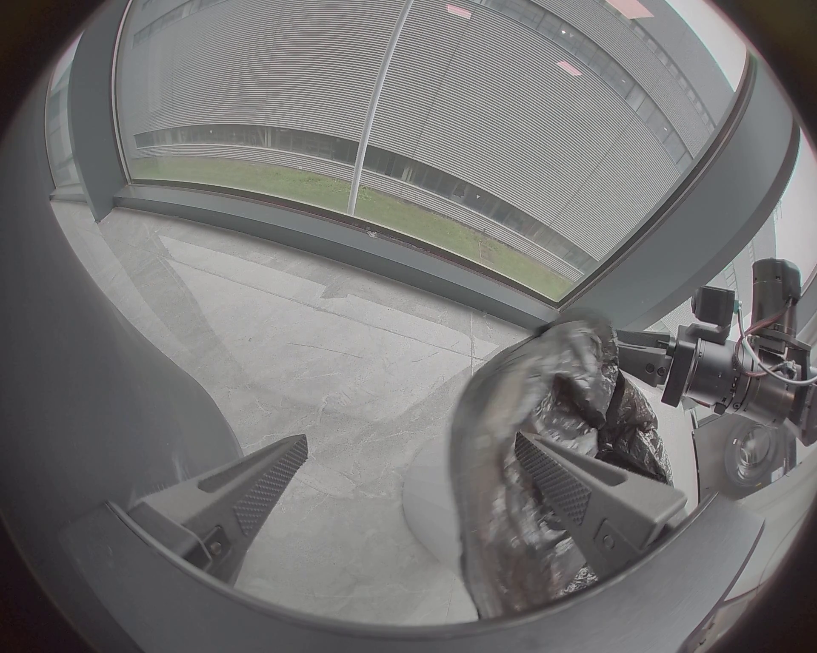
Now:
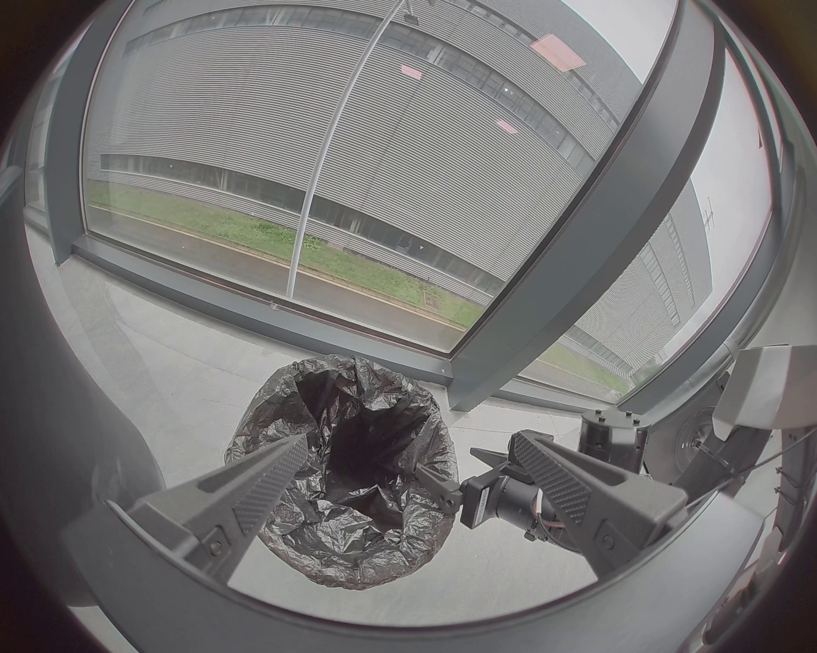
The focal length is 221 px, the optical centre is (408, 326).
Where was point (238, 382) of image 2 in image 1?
[337, 322]
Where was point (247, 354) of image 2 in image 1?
[343, 289]
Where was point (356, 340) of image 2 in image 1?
[469, 277]
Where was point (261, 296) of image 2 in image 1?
[354, 222]
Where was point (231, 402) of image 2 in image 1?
[330, 347]
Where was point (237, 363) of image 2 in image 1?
[332, 299]
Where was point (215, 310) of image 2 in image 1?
[299, 238]
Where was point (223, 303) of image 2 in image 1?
[310, 228]
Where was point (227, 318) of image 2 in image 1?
[315, 247]
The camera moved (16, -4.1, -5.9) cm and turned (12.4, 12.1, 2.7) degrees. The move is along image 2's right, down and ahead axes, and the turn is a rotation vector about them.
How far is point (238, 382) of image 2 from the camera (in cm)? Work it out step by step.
Same point in image 1: (337, 322)
Lens distortion: too large to triangulate
Depth ≈ 37.8 cm
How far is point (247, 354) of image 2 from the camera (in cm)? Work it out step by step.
Same point in image 1: (343, 289)
Lens distortion: too large to triangulate
Depth ≈ 42.6 cm
